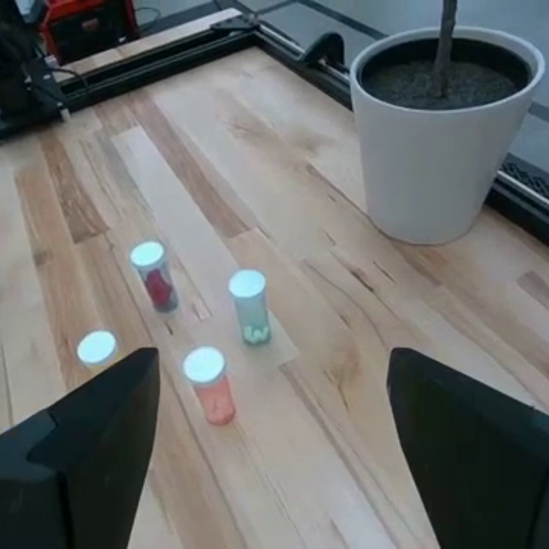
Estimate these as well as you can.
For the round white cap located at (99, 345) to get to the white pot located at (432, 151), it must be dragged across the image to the right.
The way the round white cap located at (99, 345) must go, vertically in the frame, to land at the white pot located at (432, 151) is up.
